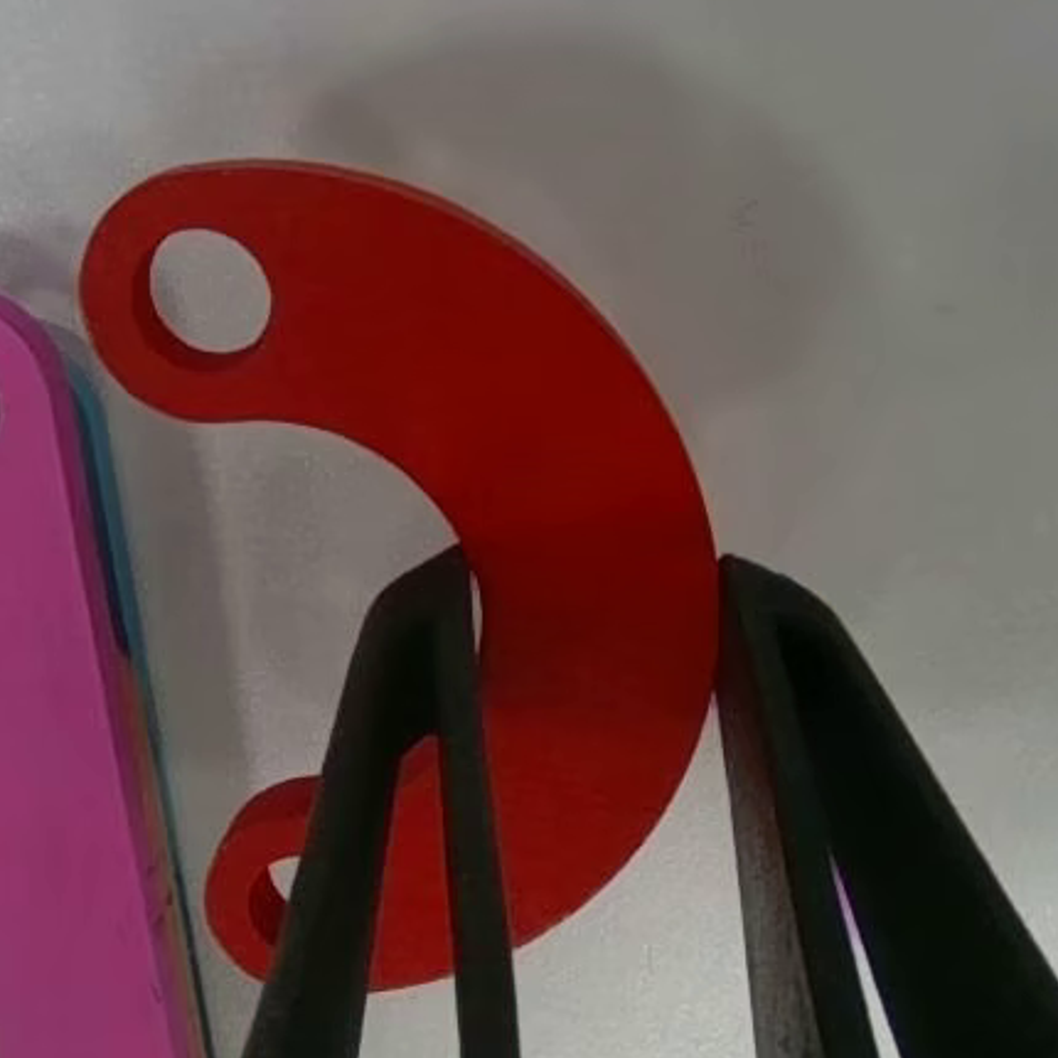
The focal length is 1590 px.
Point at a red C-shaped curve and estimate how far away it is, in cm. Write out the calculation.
Location: (431, 353)
Edges: (228, 164), (676, 790)
Span in pixels = √((676 − 228)² + (790 − 164)²) = 770 px
Actual span ≈ 5.8 cm
Distance from the camera = focal length × actual span / span in pixels = 1590 × 5.8 / 770 = 12.0 cm
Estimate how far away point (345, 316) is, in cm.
11.5
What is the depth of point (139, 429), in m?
0.142
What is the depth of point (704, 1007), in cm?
15.9
